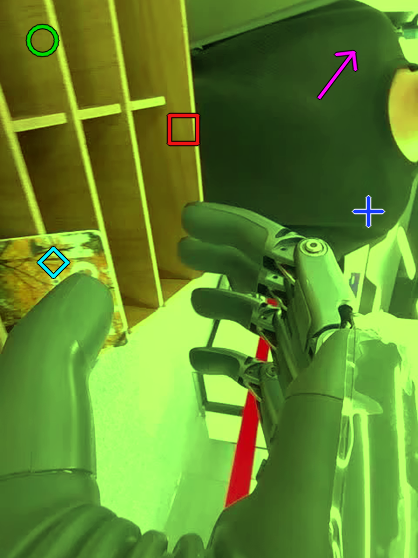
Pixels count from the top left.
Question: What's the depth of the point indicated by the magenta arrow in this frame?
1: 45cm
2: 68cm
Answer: 1: 45cm

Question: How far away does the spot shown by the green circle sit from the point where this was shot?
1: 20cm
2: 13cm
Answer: 2: 13cm

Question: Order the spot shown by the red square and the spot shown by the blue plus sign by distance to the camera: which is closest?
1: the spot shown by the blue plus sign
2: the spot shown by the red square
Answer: 2: the spot shown by the red square

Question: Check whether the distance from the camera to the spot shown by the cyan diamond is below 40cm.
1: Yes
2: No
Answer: 1: Yes

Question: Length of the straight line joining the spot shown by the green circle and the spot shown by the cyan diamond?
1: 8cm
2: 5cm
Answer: 1: 8cm

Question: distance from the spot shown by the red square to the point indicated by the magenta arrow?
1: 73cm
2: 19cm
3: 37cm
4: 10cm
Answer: 3: 37cm

